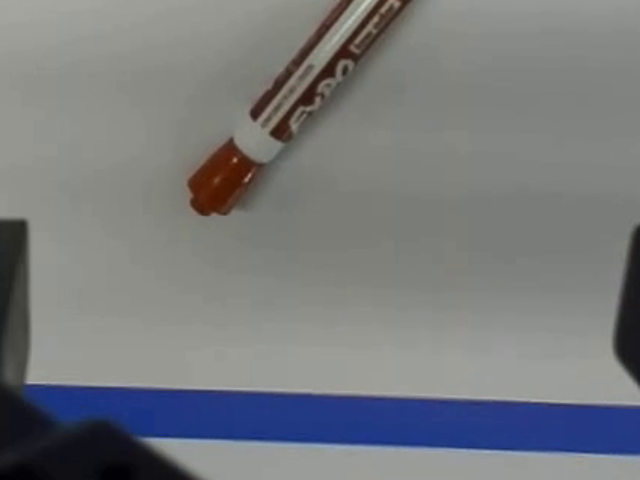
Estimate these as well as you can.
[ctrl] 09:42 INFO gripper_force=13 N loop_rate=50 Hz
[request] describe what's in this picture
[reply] A red-brown Expo marker lies diagonally on a white surface with a blue stripe, with dark gripper fingers at the left and right edges.
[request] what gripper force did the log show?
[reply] 13 N
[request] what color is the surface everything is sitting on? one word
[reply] White
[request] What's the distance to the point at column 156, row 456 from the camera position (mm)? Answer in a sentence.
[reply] The point at column 156, row 456 has a depth from the camera of 95mm.
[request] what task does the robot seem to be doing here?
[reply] It looks like the gripper is getting into position to pick up a marker.
